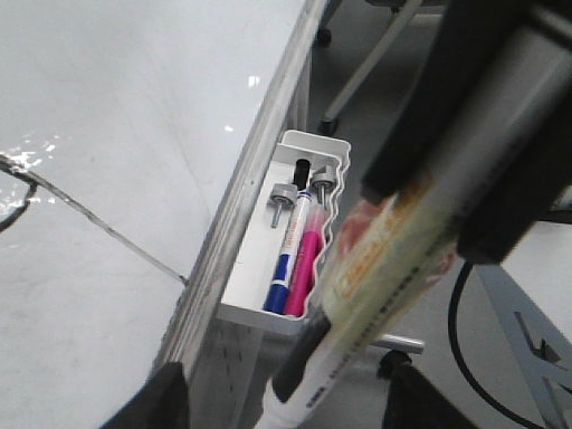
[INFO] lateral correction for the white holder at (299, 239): right
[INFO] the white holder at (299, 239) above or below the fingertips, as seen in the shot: above
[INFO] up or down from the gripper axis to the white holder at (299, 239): down
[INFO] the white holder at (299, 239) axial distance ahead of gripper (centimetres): 38.3
